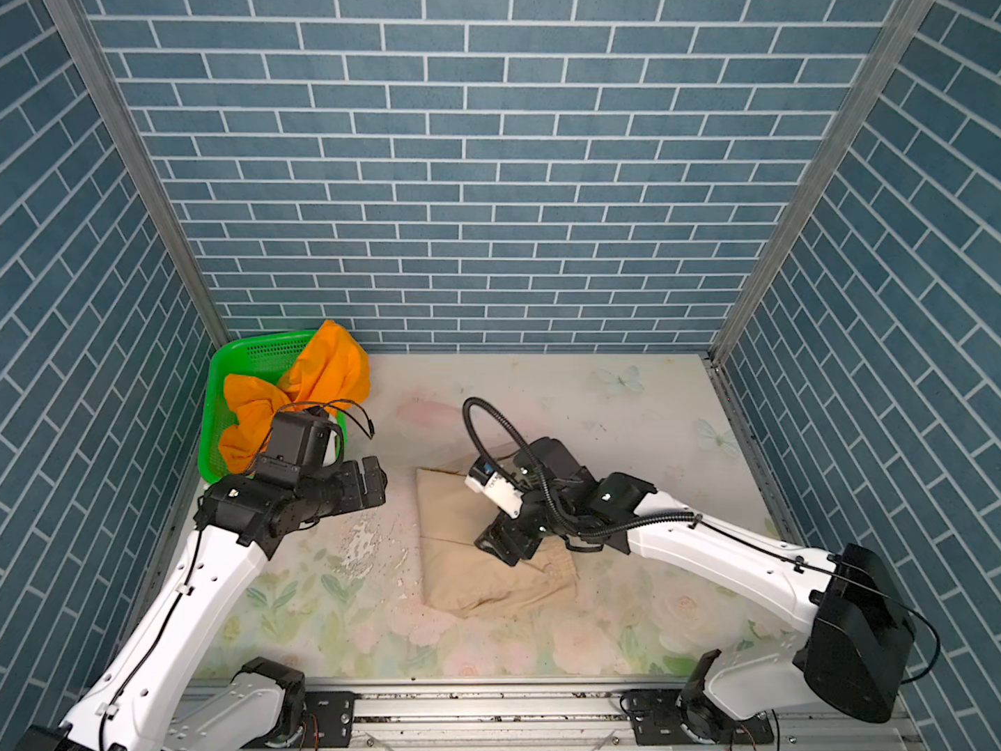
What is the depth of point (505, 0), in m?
0.743
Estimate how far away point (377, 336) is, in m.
1.258
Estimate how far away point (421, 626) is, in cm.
84.3
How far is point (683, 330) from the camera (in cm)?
124.2
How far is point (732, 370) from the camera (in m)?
1.238
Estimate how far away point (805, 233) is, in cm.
98.8
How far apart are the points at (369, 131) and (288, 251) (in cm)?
31.3
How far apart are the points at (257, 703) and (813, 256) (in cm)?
115.4
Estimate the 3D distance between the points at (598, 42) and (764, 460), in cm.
87.7
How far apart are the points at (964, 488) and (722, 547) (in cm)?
44.6
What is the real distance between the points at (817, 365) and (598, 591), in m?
0.579
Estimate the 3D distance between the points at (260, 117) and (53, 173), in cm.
31.9
